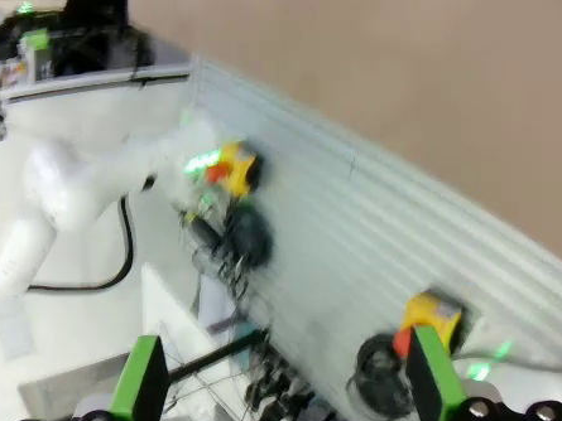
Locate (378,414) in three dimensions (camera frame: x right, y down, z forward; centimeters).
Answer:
(17.7, 37.0, 76.3)

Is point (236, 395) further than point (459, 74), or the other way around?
point (236, 395)

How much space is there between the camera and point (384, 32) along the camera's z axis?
0.45 metres

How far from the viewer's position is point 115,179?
860 mm

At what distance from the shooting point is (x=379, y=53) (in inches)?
18.44

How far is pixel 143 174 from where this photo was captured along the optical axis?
0.91 m

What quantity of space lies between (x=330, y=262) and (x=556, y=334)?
424 millimetres

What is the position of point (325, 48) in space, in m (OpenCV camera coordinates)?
(0.053, -0.195, 0.525)

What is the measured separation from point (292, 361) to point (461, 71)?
0.77m

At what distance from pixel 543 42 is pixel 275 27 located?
35.7cm

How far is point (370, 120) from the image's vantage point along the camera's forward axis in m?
0.50

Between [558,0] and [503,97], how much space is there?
0.10m

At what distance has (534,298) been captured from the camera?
524 millimetres

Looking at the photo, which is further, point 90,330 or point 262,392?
point 90,330

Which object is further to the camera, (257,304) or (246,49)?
(257,304)

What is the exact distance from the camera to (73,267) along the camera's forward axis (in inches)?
79.24

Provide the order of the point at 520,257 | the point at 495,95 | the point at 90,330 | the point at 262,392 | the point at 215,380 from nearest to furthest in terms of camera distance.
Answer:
1. the point at 495,95
2. the point at 520,257
3. the point at 262,392
4. the point at 215,380
5. the point at 90,330

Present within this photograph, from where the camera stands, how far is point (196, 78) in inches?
40.51

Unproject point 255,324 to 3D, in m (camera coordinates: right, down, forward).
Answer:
(-0.061, 0.276, 1.080)

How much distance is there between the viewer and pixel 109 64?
3278mm

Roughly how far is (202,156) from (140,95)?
0.40 metres

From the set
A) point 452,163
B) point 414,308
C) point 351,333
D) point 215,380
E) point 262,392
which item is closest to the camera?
point 452,163

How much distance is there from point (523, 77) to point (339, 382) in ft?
2.35
